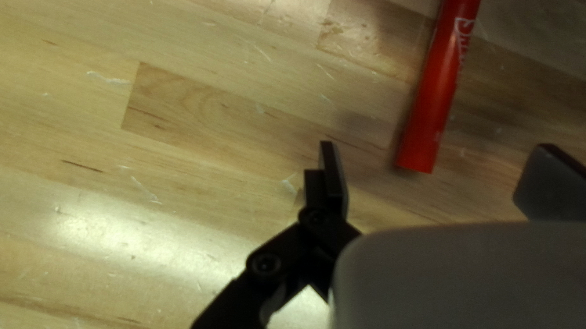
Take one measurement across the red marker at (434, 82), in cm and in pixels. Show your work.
True span ≈ 1.8 cm
Endpoints: (420, 78), (456, 88)
Apparent span = √((456 - 420)² + (88 - 78)²) = 37 px
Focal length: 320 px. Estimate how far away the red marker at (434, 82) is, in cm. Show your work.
Depth = focal length · true span / apparent span = 320 · 1.8 / 37 = 15.6 cm
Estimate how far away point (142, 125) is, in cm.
16.4
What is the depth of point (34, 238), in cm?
16.6
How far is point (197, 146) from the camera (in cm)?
16.7
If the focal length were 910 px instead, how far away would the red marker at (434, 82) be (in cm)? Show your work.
Depth = focal length · true span / apparent span = 910 · 1.8 / 37 = 44.3 cm
